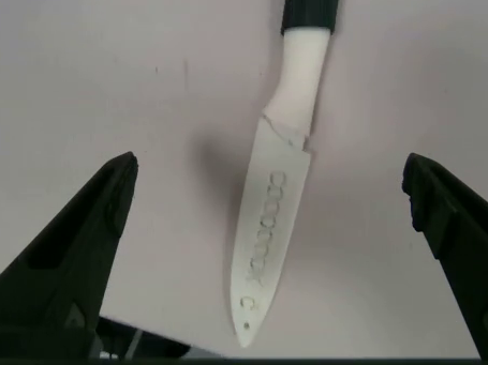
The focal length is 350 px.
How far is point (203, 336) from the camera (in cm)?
18.4
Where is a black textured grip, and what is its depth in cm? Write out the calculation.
Pixel: (310, 8)
Endpoints: (284, 6), (337, 6)
Size in pixels = 337 − 284 = 53 px
Real size ≈ 2.3 cm
Depth = focal length × real size ÷ size in pixels = 350 × 2.3 ÷ 53 = 15.2 cm
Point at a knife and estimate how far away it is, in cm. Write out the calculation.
Pixel: (279, 160)
Endpoints: (252, 154), (308, 166)
Size in pixels = √((308 − 252)² + (166 − 154)²) = 57 px
Real size ≈ 2.8 cm
Depth = focal length × real size ÷ size in pixels = 350 × 2.8 ÷ 57 = 17.2 cm
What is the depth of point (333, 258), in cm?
17.8
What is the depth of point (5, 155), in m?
0.179
